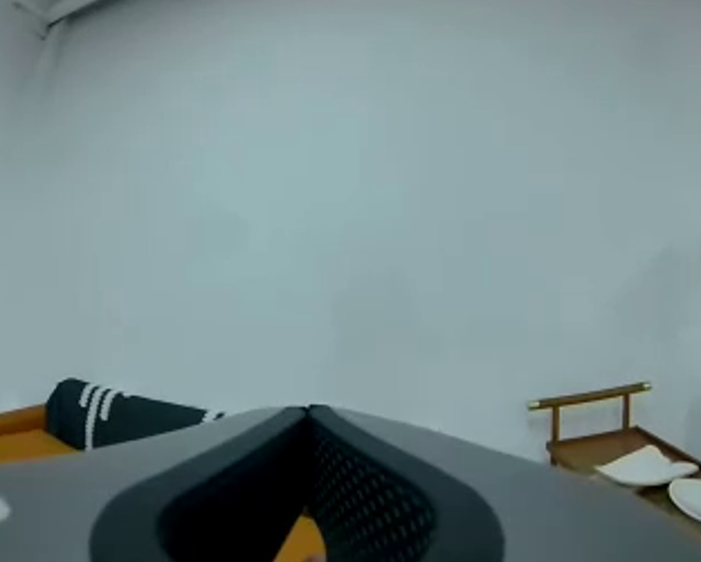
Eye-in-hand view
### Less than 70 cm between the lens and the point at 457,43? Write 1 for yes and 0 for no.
0

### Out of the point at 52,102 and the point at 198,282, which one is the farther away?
the point at 52,102

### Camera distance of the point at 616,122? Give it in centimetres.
approximately 94 cm

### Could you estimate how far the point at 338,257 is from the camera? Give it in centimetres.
approximately 106 cm

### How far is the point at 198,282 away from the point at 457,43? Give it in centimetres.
approximately 126 cm

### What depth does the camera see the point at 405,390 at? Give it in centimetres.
approximately 101 cm

